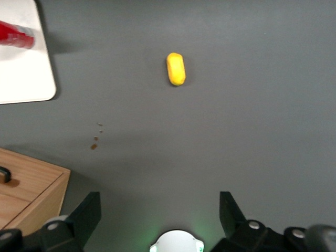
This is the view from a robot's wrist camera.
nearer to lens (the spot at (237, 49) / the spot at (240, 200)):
the spot at (237, 49)
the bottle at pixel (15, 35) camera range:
44.2 cm
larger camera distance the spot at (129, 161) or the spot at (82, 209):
the spot at (129, 161)
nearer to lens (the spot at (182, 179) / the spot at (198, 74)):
the spot at (198, 74)
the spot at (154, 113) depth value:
58.4 cm
